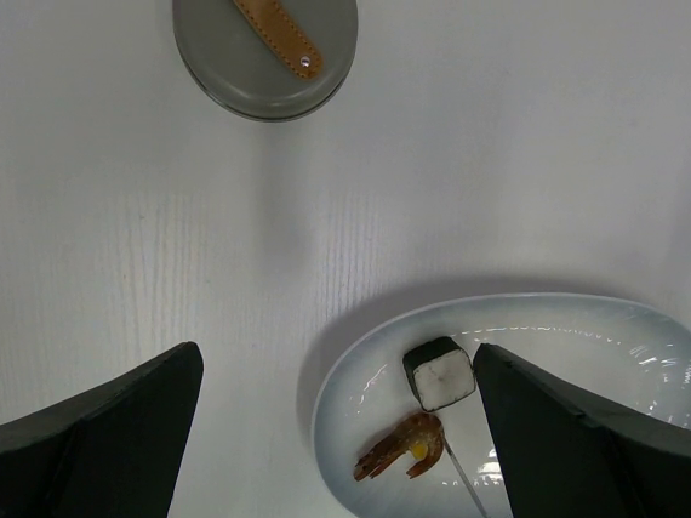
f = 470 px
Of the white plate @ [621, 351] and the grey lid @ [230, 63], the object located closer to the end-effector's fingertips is the grey lid.
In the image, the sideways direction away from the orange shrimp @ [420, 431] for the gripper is left.
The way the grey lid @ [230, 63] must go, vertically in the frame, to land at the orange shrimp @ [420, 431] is down.
